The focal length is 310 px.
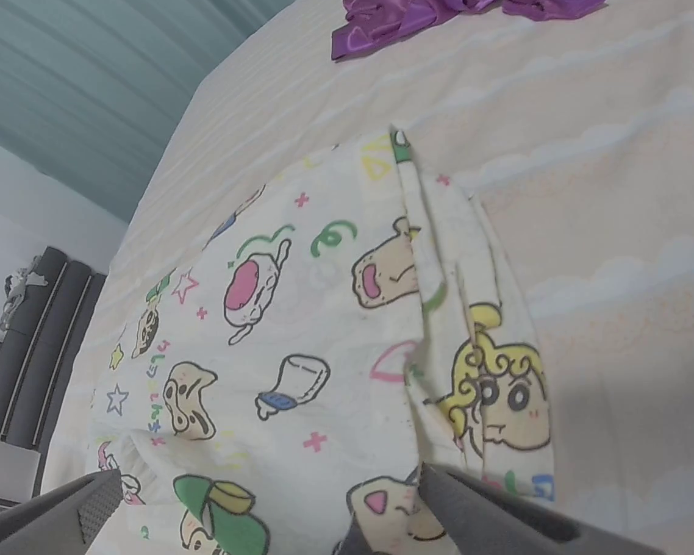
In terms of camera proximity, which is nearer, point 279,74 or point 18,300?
point 279,74

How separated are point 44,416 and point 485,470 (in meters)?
1.917

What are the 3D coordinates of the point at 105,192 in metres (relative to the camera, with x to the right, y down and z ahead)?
(-1.571, -0.631, 1.689)

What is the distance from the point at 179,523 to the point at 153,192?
64.8 centimetres

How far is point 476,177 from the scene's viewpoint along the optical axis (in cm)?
16.6

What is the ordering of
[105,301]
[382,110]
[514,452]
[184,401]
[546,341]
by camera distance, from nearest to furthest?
[514,452], [546,341], [184,401], [382,110], [105,301]

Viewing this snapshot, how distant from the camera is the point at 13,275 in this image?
122.8 centimetres

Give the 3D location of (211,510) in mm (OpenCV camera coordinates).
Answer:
(-40, 76, 79)

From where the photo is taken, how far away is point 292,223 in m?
0.152

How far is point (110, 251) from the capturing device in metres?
1.731

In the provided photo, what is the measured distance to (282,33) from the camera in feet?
2.162

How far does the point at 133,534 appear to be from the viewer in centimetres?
14.2

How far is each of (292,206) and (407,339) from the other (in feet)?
0.290

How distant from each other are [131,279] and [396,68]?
0.428 metres

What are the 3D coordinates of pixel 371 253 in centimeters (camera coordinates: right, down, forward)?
(1.0, -1.0, 13.0)

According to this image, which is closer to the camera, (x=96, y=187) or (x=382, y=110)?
(x=382, y=110)

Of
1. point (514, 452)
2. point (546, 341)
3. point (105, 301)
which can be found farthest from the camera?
point (105, 301)

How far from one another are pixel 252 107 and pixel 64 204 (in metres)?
1.948

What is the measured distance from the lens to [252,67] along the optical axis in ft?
2.068

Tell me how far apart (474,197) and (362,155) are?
0.196 ft

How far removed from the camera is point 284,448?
9.8 cm

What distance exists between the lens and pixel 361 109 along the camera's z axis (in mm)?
260

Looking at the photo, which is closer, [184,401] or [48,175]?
[184,401]
